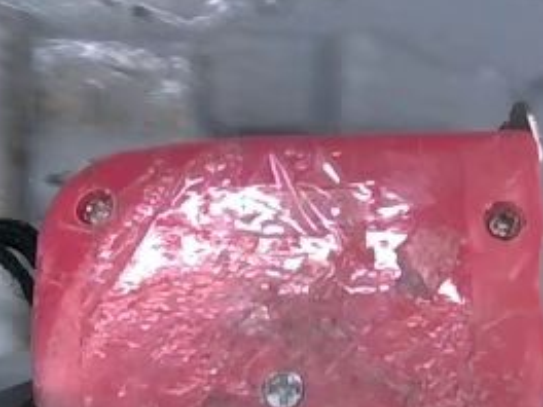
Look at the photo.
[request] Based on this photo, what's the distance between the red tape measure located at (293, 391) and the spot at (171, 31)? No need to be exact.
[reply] 7 centimetres
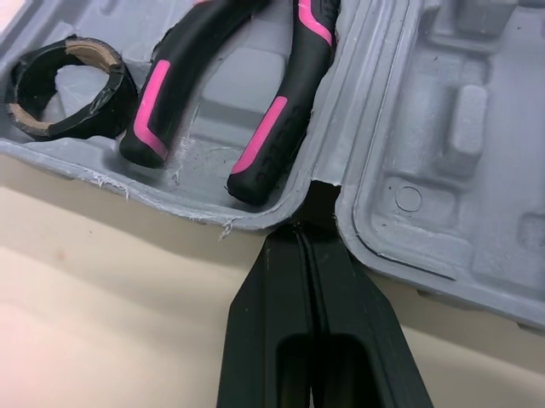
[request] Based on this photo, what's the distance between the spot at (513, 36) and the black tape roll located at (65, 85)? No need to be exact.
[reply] 16 centimetres
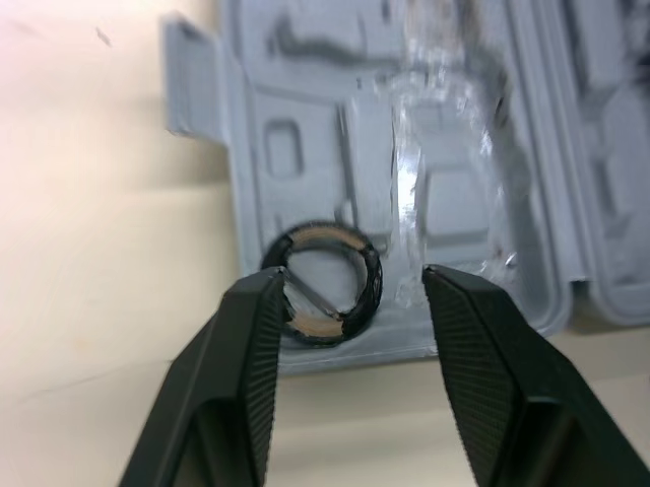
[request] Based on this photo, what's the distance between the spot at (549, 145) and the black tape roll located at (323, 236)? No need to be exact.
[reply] 10 centimetres
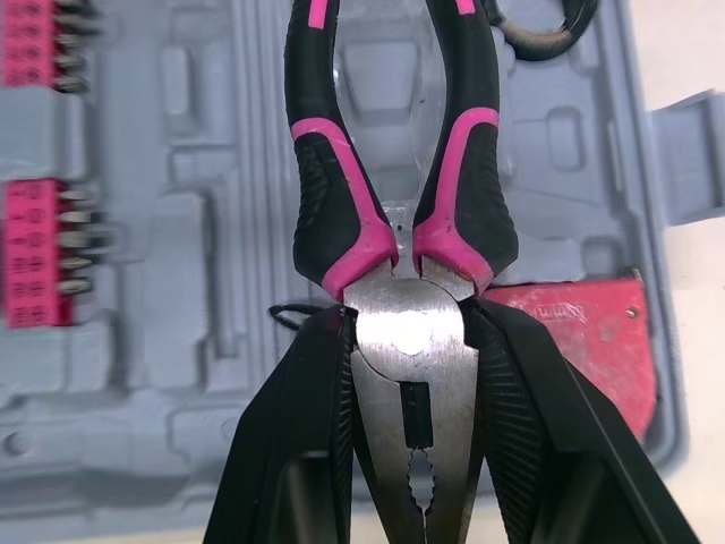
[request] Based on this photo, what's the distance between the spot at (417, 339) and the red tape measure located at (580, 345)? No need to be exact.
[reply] 8 centimetres
